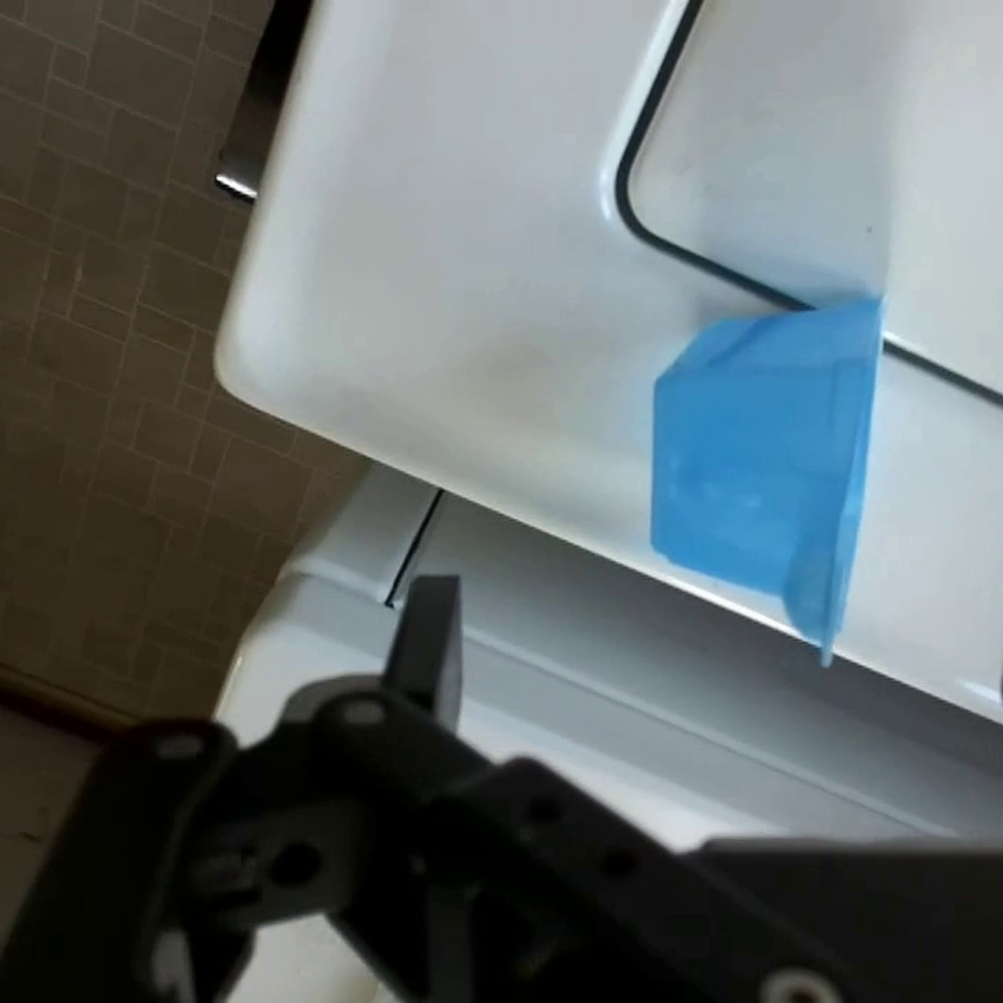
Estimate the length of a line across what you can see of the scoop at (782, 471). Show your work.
True span ~ 4.6 cm
Edge pixels: (652, 456), (865, 482)
Span in the image = sqrt((865 - 652)**2 + (482 - 456)**2) = 215 px
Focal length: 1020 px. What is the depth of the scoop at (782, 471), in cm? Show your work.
Distance = focal length * true span / span in the image = 1020 * 4.6 / 215 = 21.8 cm
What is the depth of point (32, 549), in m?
1.372
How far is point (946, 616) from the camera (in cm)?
29.9
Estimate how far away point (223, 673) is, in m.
1.441
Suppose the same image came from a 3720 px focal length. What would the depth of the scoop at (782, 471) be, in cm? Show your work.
Distance = focal length * true span / span in the image = 3720 * 4.6 / 215 = 79.6 cm
